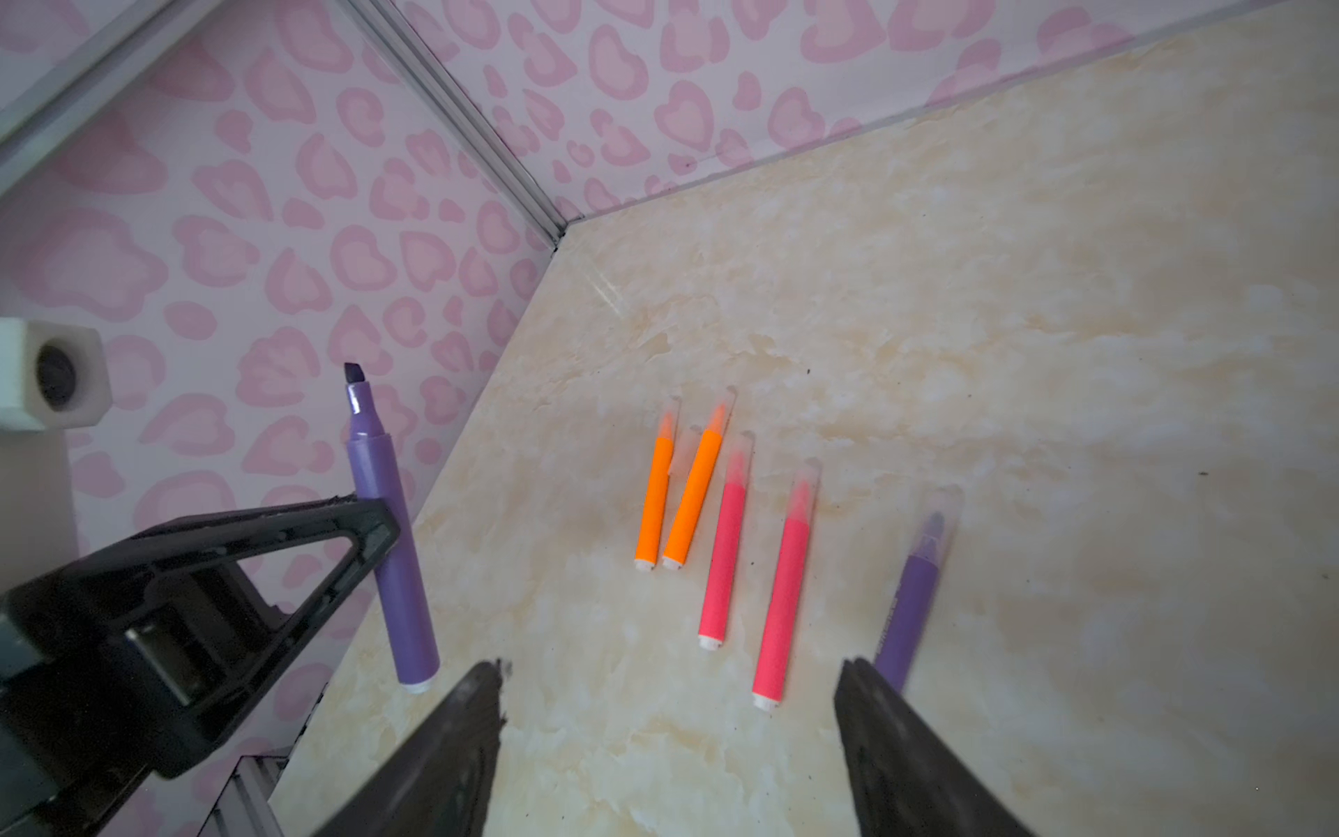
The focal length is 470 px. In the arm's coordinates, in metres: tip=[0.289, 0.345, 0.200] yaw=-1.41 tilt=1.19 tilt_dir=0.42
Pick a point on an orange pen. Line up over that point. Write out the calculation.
Orange pen: pixel (699, 478)
Spot straight below the gripper: (878, 748)
Gap right in the picture ~ -0.079 m
Gap up in the picture ~ 0.157 m
Picture right, in the arm's axes = (cos(yaw), sin(yaw)) = (cos(-1.41), sin(-1.41)) = (0.160, -0.987)
Picture up, in the arm's axes = (-sin(yaw), cos(yaw)) = (0.987, 0.160)
Move = gap right * picture right + gap up * picture up = -0.079 * (0.160, -0.987) + 0.157 * (0.987, 0.160) = (0.142, 0.103) m
New position = tip + move = (0.289, 0.345) + (0.142, 0.103) = (0.431, 0.448) m
Distance to move = sqrt(0.142**2 + 0.103**2) = 0.175 m
Lined up to begin with (within 0.02 m)? 0.175 >= 0.02, so no
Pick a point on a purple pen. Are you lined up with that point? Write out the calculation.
Purple pen: pixel (374, 466)
Spot straight below the gripper: (878, 748)
Gap right in the picture ~ -0.113 m
Gap up in the picture ~ 0.076 m
Picture right, in the arm's axes = (cos(yaw), sin(yaw)) = (cos(-1.41), sin(-1.41)) = (0.160, -0.987)
Picture up, in the arm's axes = (-sin(yaw), cos(yaw)) = (0.987, 0.160)
Move = gap right * picture right + gap up * picture up = -0.113 * (0.160, -0.987) + 0.076 * (0.987, 0.160) = (0.057, 0.124) m
New position = tip + move = (0.289, 0.345) + (0.057, 0.124) = (0.346, 0.469) m
Distance to move = sqrt(0.057**2 + 0.124**2) = 0.136 m
Lined up (within 0.02 m)? 0.136 >= 0.02, so no
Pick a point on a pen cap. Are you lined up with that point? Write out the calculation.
Pen cap: pixel (946, 498)
Spot straight below the gripper: (878, 748)
Gap right in the picture ~ 0.066 m
Gap up in the picture ~ 0.105 m
Picture right, in the arm's axes = (cos(yaw), sin(yaw)) = (cos(-1.41), sin(-1.41)) = (0.160, -0.987)
Picture up, in the arm's axes = (-sin(yaw), cos(yaw)) = (0.987, 0.160)
Move = gap right * picture right + gap up * picture up = 0.066 * (0.160, -0.987) + 0.105 * (0.987, 0.160) = (0.114, -0.048) m
New position = tip + move = (0.289, 0.345) + (0.114, -0.048) = (0.403, 0.297) m
Distance to move = sqrt(0.114**2 + (-0.048)**2) = 0.124 m
Lined up (within 0.02 m)? 0.124 >= 0.02, so no
